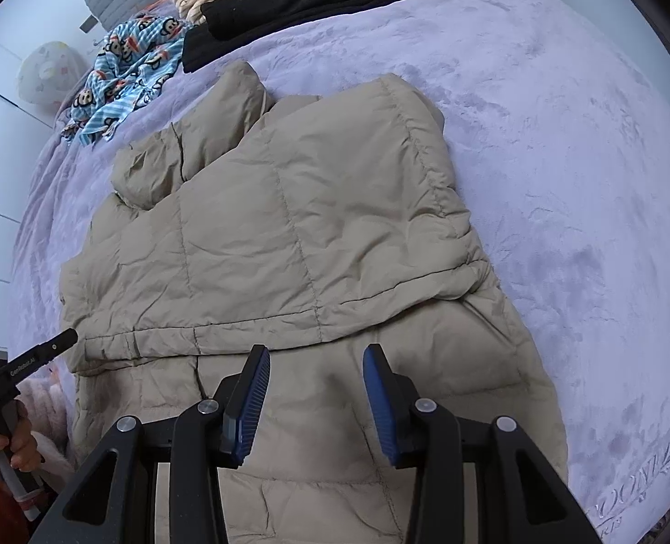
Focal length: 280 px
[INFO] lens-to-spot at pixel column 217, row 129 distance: 23.0 centimetres
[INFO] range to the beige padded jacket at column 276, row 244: 18.4 centimetres
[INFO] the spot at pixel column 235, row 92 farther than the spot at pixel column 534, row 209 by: 4.0 centimetres
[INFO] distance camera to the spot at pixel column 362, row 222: 17.9 centimetres
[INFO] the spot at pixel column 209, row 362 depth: 21.0 centimetres
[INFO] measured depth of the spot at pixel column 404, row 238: 17.6 centimetres
